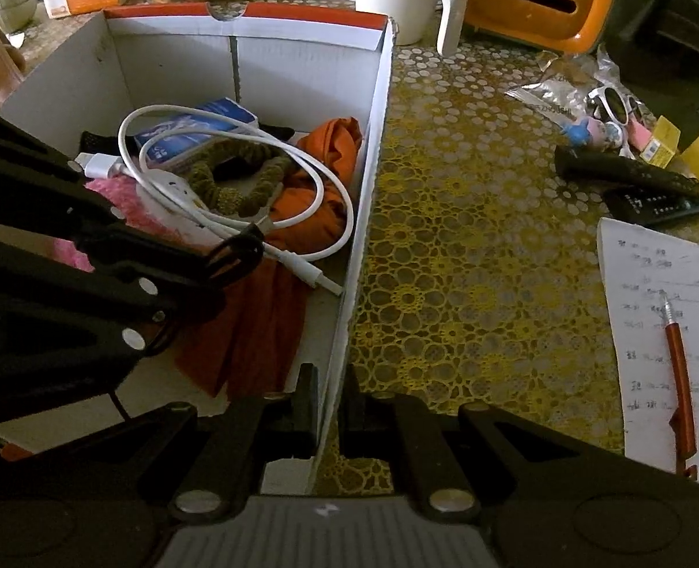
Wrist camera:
Which one's further back, the blue packet at pixel [173, 144] or the point at [402, 177]? Tell me briefly. -> The more distant is the point at [402, 177].
Tell which is farther away: the paper sheet at pixel [676, 302] or the red pen at pixel [679, 377]. Tell me briefly. -> I'd go with the paper sheet.
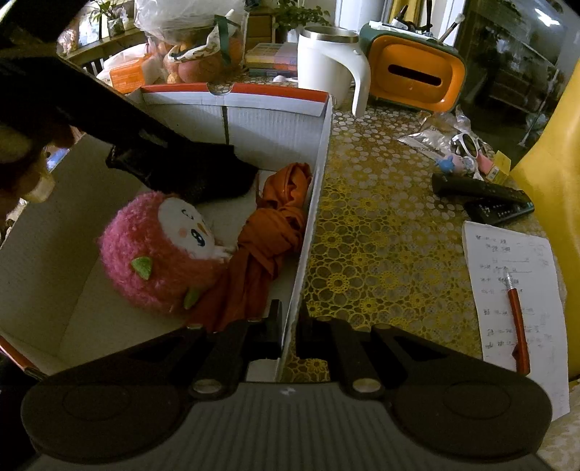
Which one's further back, the knotted orange cloth at pixel [276, 232] or the point at [116, 47]? Tell me briefly. -> The more distant is the point at [116, 47].
Tell which is farther away: the point at [211, 360] or the orange tissue holder at pixel [417, 73]. Tell me briefly. -> I'd go with the orange tissue holder at pixel [417, 73].
